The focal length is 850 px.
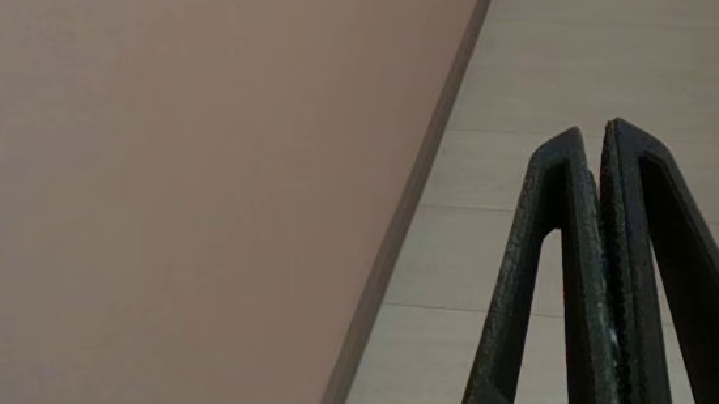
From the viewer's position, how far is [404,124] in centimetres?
118.0

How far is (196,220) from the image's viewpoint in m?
0.655

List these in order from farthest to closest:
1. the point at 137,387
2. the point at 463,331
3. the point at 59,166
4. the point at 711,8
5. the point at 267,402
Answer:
the point at 711,8 > the point at 463,331 > the point at 267,402 > the point at 137,387 > the point at 59,166

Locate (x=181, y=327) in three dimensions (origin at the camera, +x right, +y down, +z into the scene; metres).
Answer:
(-0.123, 0.090, 0.646)

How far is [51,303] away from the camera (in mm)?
510

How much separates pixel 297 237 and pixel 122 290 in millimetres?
288

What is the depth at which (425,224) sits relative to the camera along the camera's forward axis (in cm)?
120.5

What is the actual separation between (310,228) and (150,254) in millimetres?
287

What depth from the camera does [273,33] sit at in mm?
761

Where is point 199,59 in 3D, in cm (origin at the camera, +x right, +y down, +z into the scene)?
(-11.0, -10.2, 64.2)

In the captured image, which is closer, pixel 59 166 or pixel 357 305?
pixel 59 166

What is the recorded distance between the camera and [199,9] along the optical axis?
63.7 centimetres

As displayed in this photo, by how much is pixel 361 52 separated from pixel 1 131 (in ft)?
1.882

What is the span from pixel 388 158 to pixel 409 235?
0.423 feet

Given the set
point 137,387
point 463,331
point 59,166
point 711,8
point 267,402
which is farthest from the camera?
point 711,8

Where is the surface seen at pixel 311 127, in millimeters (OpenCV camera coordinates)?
(-42, -74, 863)

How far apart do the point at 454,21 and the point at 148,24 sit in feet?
3.118

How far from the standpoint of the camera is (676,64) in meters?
1.476

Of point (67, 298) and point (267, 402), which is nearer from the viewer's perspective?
point (67, 298)

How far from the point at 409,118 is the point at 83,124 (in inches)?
28.61

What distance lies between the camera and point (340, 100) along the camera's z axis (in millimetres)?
932

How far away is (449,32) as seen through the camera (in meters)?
1.419

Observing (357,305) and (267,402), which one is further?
(357,305)
